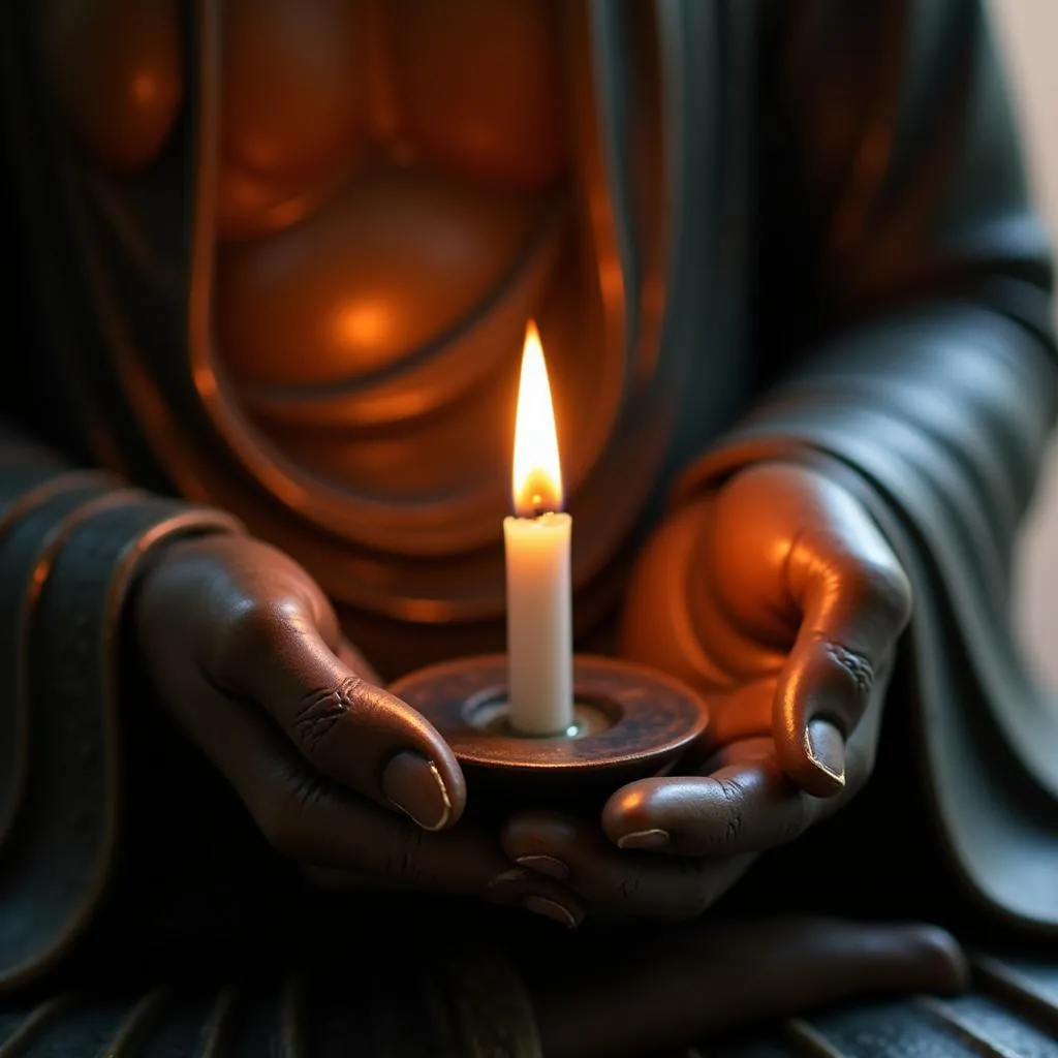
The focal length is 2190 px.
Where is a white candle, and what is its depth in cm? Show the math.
Location: (538, 563)
Endpoints: (532, 324), (541, 735)
Size in pixels = √((541 - 532)² + (735 - 324)²) = 411 px
Real size ≈ 9.3 cm
Distance = focal length · real size / size in pixels = 2190 · 9.3 / 411 = 49.6 cm
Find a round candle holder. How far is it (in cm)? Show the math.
Location: (574, 756)
Endpoints: (394, 693), (698, 735)
Size in pixels = √((698 - 394)² + (735 - 693)²) = 307 px
Real size ≈ 6.9 cm
Distance = focal length · real size / size in pixels = 2190 · 6.9 / 307 = 49.2 cm
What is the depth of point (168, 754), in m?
0.560
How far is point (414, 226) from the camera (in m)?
0.654
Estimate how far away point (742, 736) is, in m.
0.521
